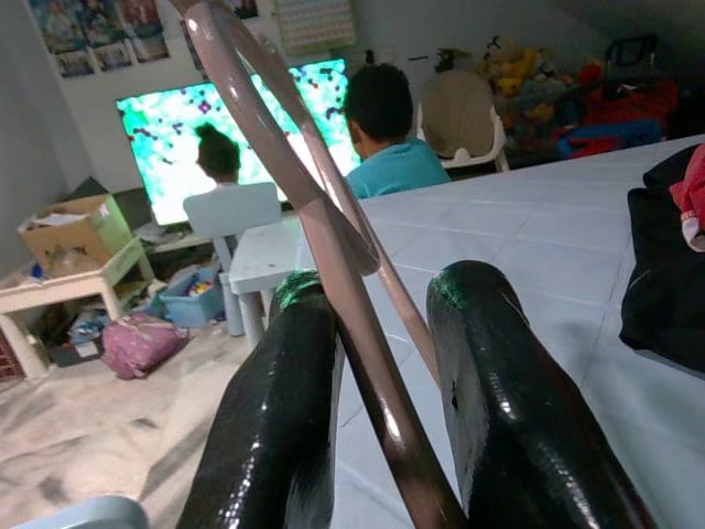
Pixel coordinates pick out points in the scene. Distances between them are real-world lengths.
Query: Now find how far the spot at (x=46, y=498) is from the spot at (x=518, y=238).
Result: About 148.3 centimetres.
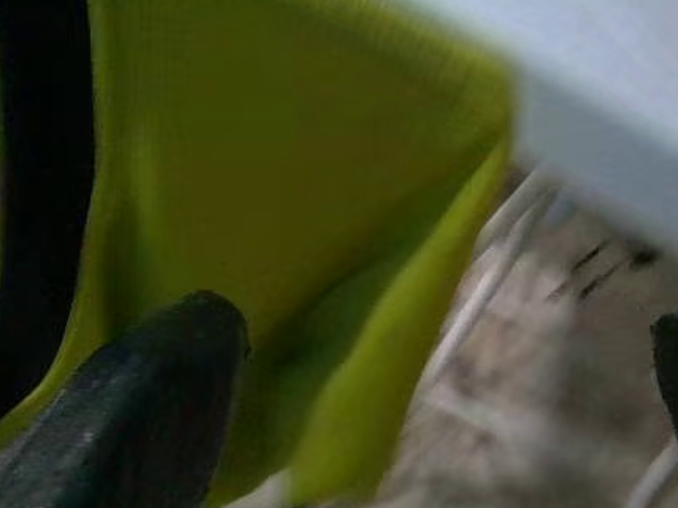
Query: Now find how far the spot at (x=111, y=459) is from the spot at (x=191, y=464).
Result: About 2.0 centimetres.
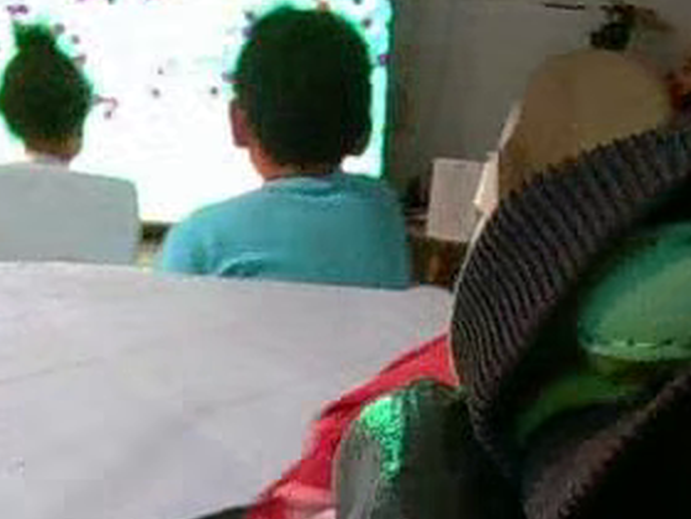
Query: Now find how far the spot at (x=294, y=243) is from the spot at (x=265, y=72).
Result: About 20.3 centimetres.
